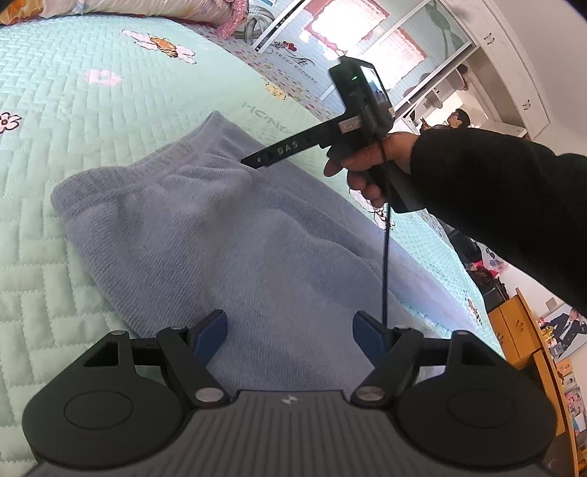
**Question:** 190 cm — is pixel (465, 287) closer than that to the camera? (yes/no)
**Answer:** Yes

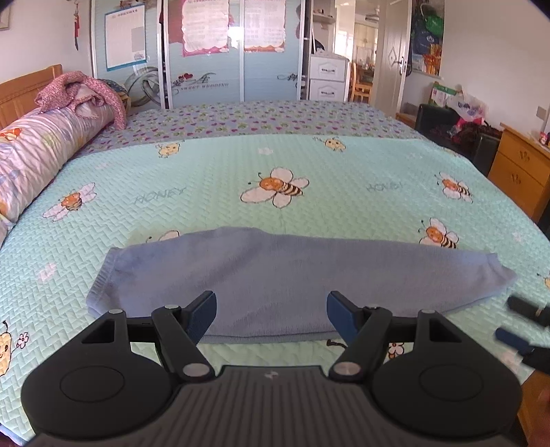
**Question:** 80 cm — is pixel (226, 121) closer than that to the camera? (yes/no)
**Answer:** No

